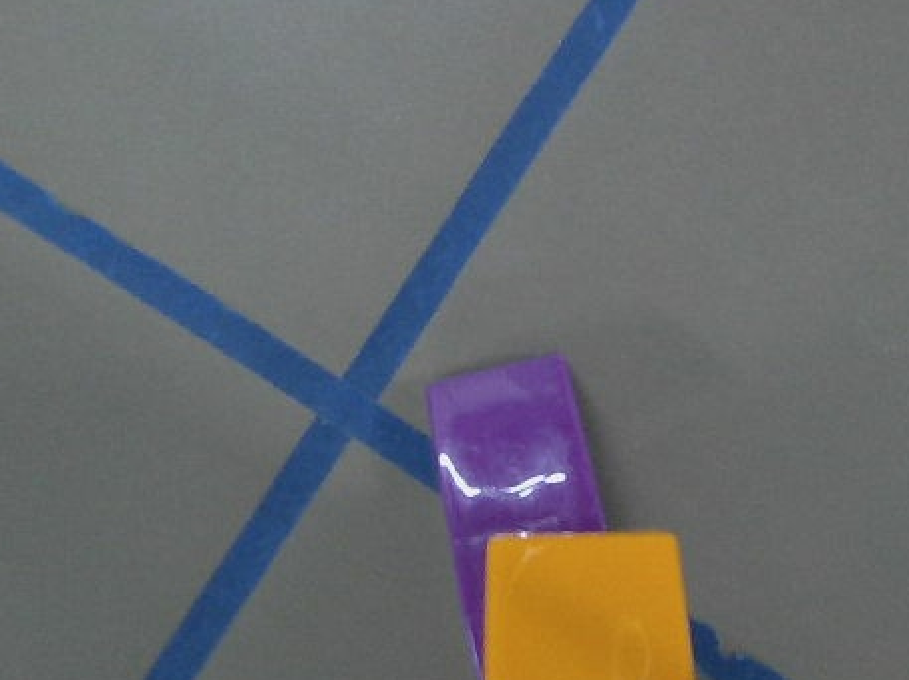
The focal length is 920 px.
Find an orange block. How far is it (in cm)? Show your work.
Location: (591, 671)
Edges: (486, 652), (691, 652)
Size in pixels = 691 − 486 = 205 px
Actual size ≈ 3.1 cm
Distance from the camera = focal length × actual size / size in pixels = 920 × 3.1 / 205 = 13.9 cm
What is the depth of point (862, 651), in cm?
20.7
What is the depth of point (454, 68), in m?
0.219
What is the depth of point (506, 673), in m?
0.139
